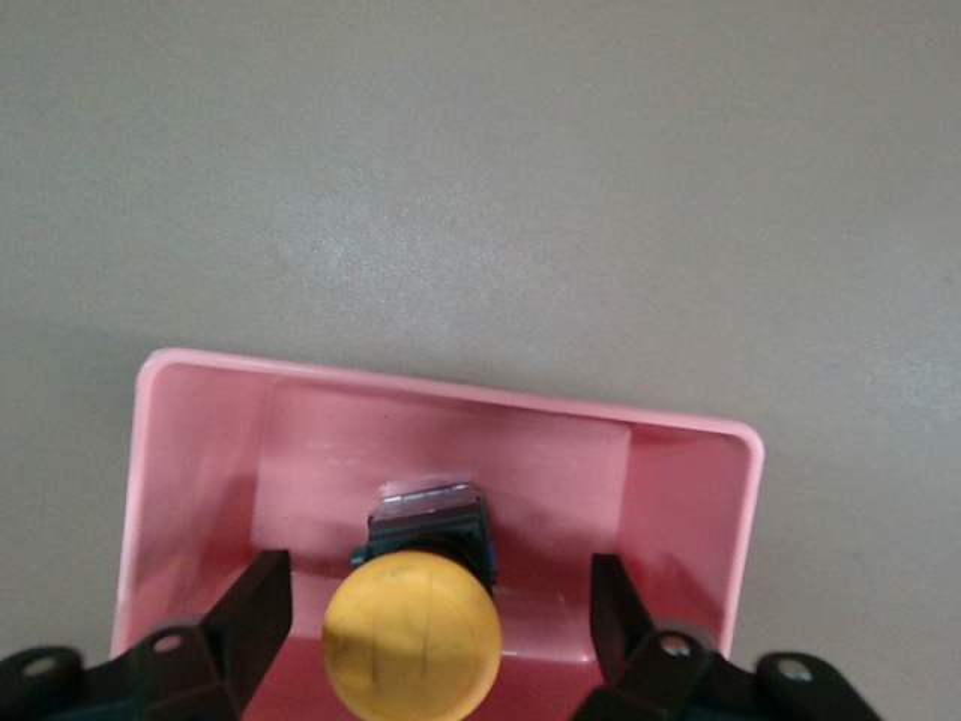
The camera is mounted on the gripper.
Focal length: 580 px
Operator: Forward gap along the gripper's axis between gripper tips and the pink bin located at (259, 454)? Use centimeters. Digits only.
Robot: 4
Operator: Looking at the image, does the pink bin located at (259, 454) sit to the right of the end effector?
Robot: no
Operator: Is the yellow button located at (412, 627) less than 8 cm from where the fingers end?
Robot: yes
